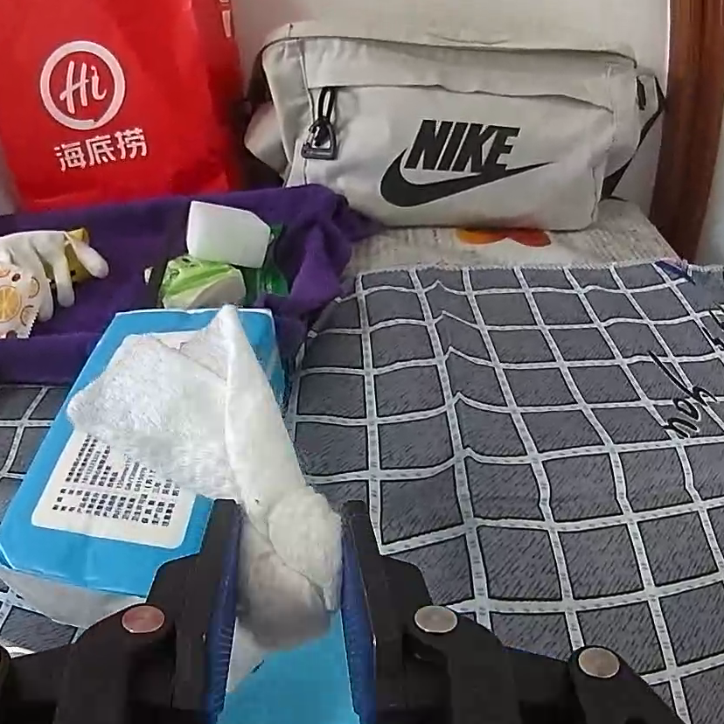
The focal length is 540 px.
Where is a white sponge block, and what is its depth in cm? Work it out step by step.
Pixel: (232, 235)
Edge pixels: (187, 228), (269, 242)
Size in the image = √((269 − 187)² + (242 − 228)²) = 83 px
Real size ≈ 5.6 cm
Distance = focal length × real size ÷ size in the image = 540 × 5.6 ÷ 83 = 36.4 cm
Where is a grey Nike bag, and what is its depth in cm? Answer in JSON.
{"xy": [426, 128], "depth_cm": 38.2}
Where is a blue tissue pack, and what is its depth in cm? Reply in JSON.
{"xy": [91, 524], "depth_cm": 18.2}
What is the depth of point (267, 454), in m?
0.128
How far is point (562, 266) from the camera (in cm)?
37.3
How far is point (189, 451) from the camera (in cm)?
13.7
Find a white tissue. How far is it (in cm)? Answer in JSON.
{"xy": [198, 413], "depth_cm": 14.0}
